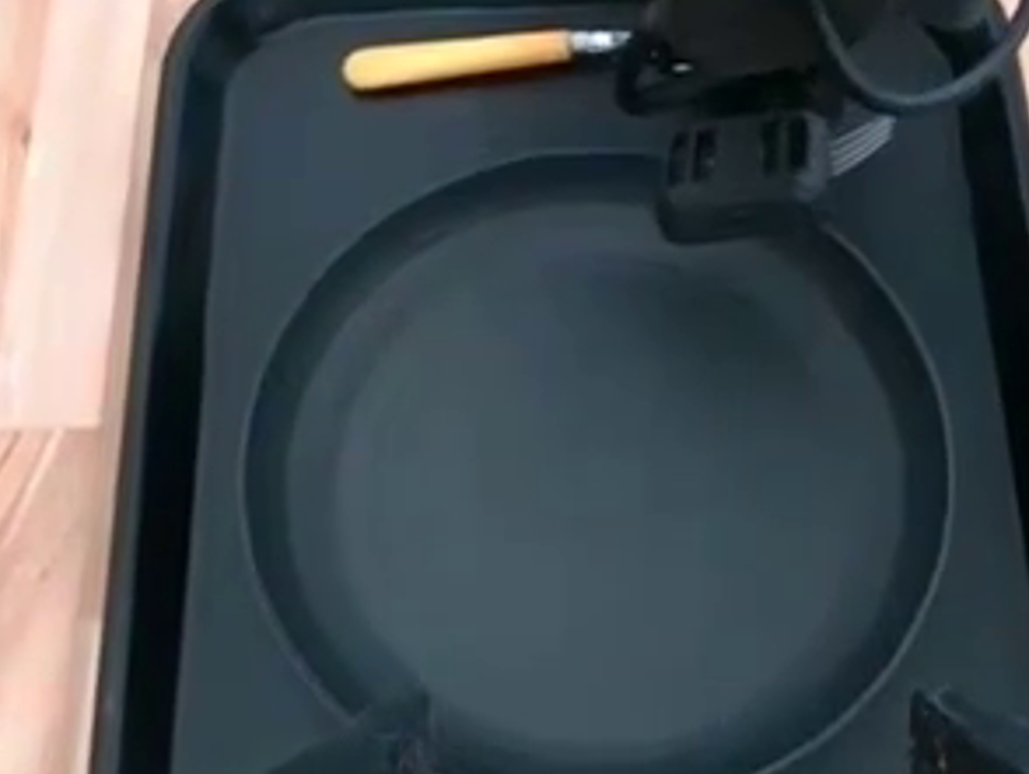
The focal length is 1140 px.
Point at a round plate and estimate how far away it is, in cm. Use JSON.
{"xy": [600, 436], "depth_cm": 43.2}
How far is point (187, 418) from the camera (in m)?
0.444
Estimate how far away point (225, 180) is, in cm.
47.9
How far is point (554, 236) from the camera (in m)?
0.455
